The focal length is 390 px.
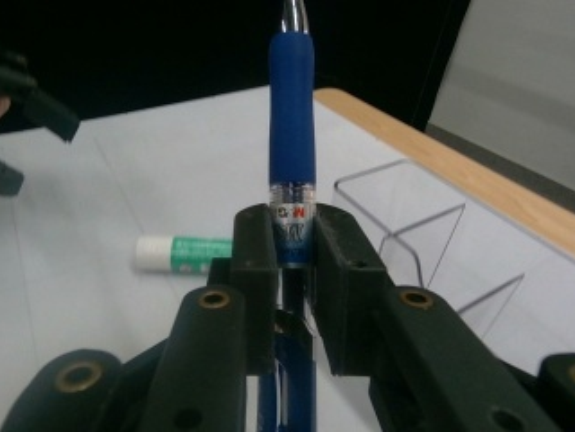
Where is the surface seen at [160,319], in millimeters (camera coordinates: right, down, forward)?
(-84, 69, 253)

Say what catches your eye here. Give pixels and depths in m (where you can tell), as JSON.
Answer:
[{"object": "clear plastic organizer", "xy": [415, 224]}, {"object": "blue pen", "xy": [290, 135], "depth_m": 0.098}]

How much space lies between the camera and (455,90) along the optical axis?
5.608 ft

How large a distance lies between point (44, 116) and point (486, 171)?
1.517ft

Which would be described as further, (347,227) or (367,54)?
(367,54)

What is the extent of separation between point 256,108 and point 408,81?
0.917m

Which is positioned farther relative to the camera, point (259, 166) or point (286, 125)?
point (259, 166)

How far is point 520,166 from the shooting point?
1602 millimetres

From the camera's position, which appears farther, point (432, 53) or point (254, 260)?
point (432, 53)

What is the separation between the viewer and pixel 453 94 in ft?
5.643

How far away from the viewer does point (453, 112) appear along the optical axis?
1.747 metres

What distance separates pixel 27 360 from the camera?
22.1 cm

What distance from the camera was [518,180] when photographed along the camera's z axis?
1606 millimetres

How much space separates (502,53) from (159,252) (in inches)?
65.19

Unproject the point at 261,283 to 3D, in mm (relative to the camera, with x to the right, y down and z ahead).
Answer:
(-5, 13, 73)

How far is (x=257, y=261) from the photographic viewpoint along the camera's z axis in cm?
7.5

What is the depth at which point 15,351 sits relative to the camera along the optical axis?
0.225 meters

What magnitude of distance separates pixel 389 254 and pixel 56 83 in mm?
856
